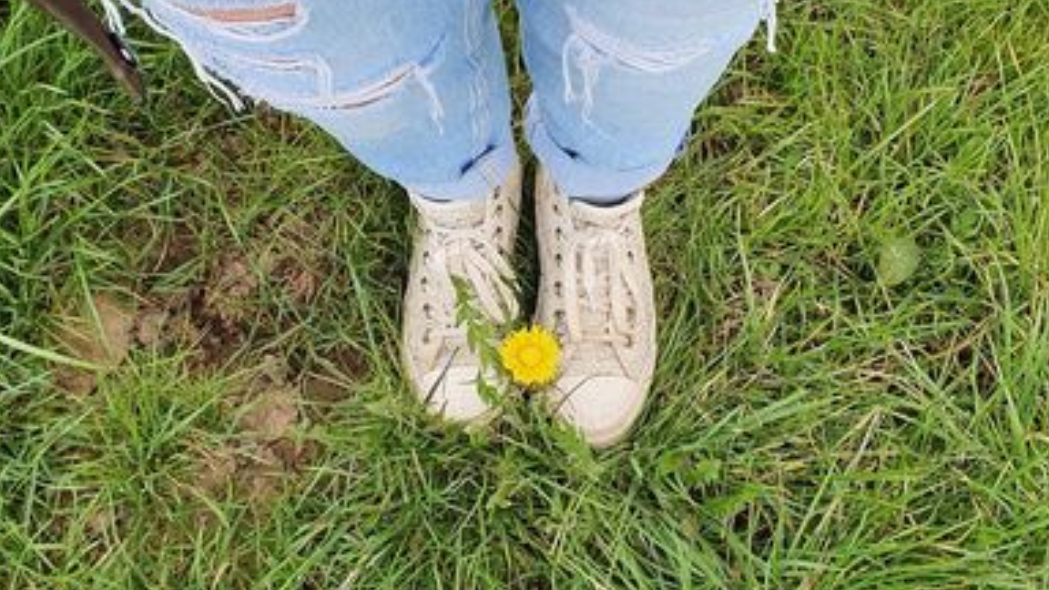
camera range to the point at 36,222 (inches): 55.1
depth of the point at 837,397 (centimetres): 135.5
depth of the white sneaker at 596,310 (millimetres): 1352
